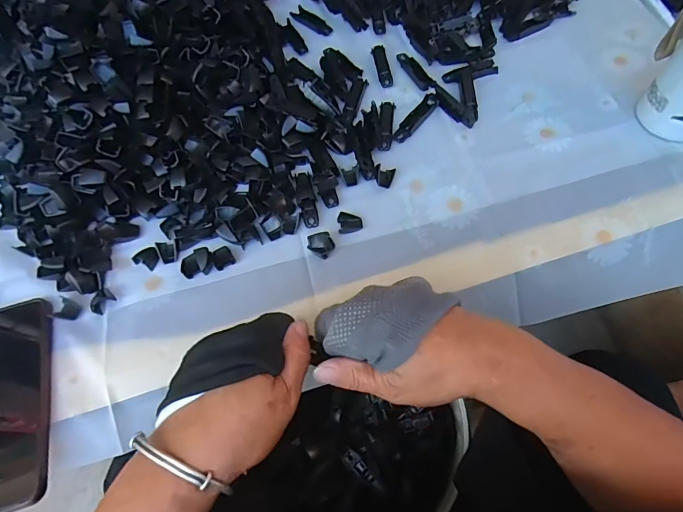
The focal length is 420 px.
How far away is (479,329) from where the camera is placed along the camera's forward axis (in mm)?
273

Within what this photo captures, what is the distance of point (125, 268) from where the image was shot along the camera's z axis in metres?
0.41

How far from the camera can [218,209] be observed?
0.41m

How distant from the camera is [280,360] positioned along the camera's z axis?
0.27 metres

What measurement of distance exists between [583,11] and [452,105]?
23.5 centimetres

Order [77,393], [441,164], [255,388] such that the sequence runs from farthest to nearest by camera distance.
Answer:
1. [441,164]
2. [77,393]
3. [255,388]

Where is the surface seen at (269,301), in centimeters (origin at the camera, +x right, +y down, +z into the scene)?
(-6.3, 4.1, 38.1)

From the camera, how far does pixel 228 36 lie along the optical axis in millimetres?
499

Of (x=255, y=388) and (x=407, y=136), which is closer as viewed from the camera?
(x=255, y=388)

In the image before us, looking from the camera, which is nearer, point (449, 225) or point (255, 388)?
point (255, 388)

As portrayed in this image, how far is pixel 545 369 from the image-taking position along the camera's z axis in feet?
0.87

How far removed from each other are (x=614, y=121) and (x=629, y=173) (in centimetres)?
6.7

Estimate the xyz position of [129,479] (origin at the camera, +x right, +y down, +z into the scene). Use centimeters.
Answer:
(-11.2, 11.9, 23.3)

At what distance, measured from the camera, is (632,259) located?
1.228ft

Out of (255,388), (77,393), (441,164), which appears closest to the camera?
(255,388)

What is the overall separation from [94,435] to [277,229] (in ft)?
0.73

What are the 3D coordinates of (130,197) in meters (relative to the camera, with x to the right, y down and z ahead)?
(-0.202, -0.057, 0.423)

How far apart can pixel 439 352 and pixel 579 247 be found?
20.3cm

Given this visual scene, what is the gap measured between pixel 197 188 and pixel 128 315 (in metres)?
0.13

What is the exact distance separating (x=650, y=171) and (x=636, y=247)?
8.1cm

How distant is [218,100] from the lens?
18.83 inches

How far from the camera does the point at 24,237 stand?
43.2 centimetres

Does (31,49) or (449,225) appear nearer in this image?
(449,225)
